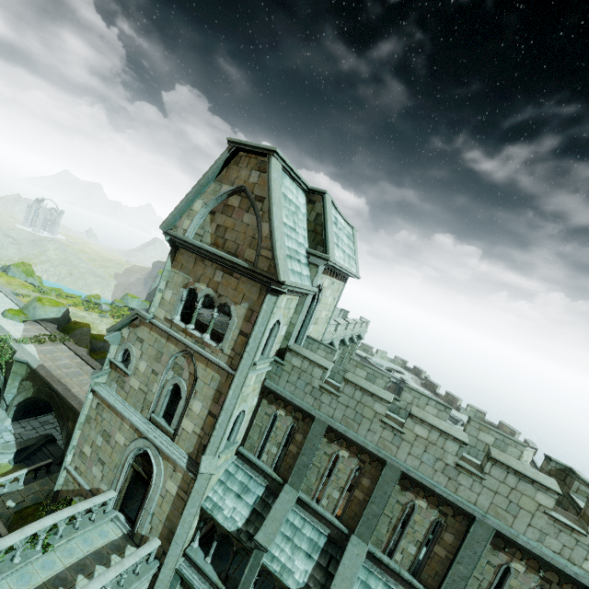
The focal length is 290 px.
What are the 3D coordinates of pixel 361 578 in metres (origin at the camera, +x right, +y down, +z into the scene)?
(2.57, 10.92, 11.33)

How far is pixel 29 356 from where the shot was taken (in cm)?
2211

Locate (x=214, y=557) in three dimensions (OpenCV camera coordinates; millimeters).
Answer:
(-3672, 12121, 13586)

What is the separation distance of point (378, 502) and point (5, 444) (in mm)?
24825

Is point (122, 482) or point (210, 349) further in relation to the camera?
point (122, 482)

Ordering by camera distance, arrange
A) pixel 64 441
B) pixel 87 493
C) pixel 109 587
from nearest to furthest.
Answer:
pixel 109 587 → pixel 87 493 → pixel 64 441

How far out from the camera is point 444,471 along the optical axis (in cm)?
1066

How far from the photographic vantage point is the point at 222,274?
12.5m

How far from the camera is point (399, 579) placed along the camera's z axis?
11148mm

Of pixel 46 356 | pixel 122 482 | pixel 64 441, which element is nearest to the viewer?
pixel 122 482

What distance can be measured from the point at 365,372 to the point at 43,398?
72.1 ft

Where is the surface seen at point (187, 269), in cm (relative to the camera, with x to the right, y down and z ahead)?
(-483, -114, 1327)

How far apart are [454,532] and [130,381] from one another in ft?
48.6

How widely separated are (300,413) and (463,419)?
104 ft

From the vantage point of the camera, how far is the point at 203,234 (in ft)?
42.6

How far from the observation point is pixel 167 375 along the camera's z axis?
44.0ft

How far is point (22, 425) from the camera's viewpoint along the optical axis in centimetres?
2216

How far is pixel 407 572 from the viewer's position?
436 inches

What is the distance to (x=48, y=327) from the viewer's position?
1070 inches

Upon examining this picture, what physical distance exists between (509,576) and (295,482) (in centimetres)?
783

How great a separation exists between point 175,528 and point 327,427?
7.54 m

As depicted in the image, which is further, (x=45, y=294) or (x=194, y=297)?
(x=45, y=294)
